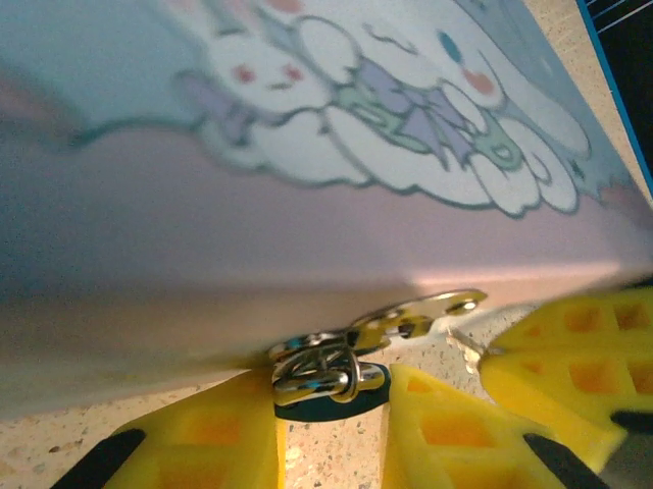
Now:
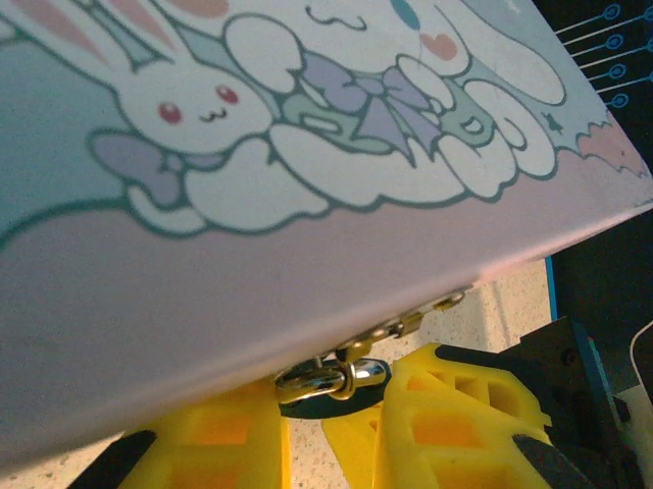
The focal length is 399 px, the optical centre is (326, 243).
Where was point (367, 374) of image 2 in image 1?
moved
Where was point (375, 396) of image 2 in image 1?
on the gripper
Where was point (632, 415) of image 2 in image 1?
out of view
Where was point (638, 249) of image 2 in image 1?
out of view
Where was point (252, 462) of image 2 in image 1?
on the gripper
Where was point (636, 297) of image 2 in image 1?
out of view
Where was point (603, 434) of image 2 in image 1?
out of view
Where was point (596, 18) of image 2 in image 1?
out of view
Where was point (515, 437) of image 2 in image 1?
on the gripper
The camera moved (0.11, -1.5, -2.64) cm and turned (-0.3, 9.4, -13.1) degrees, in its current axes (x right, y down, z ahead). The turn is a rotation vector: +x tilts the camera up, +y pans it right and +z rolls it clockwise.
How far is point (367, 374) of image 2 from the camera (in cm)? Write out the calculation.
Same point in image 1: it moved, so can't triangulate
Depth ≈ 8.4 cm
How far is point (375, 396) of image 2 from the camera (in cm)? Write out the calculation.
Same point in image 1: it moves with the camera, so can't triangulate
Depth ≈ 7.4 cm
